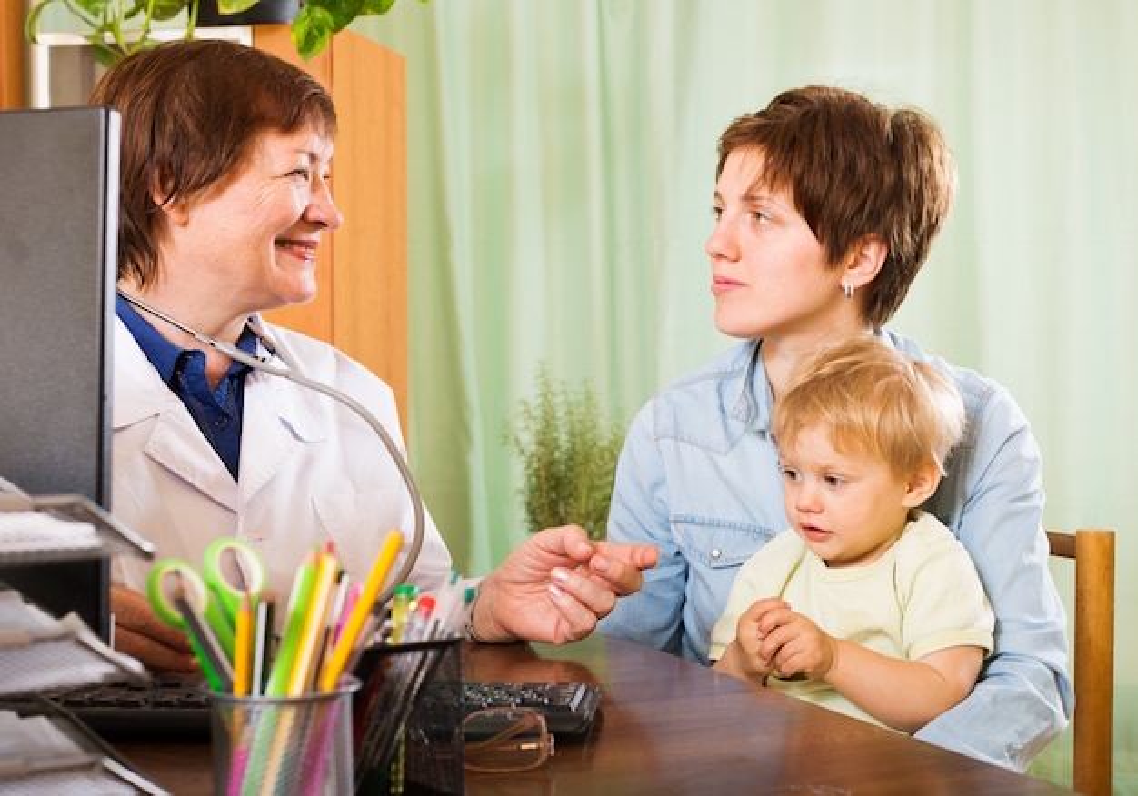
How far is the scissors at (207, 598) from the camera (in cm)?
66.9
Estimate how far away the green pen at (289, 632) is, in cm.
65.5
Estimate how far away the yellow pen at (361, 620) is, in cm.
67.8
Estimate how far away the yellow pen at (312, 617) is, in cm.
65.3
